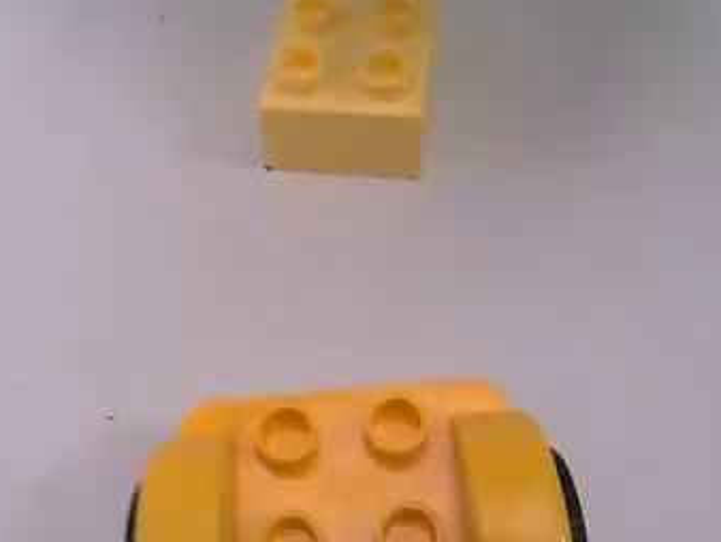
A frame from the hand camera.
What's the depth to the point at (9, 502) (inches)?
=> 5.5
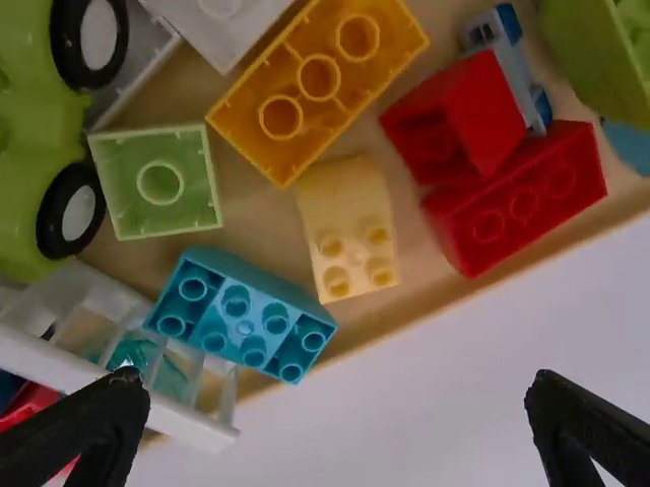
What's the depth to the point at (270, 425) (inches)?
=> 7.7
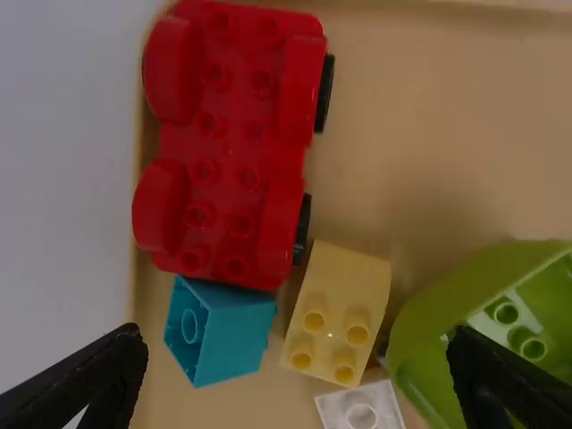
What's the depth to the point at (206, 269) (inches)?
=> 5.0
